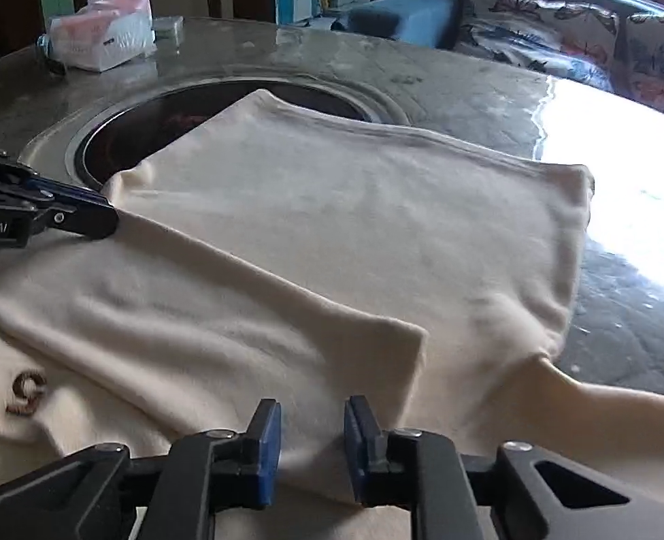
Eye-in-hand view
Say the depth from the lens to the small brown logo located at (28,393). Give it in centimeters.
Approximately 16.4 cm.
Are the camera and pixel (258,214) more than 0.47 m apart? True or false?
False.
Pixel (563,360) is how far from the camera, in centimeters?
Around 20.3 cm.
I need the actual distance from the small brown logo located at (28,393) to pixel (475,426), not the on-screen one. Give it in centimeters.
16.5 cm
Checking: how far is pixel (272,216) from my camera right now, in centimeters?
About 27.7 cm from the camera.
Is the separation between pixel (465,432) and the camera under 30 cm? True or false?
True.
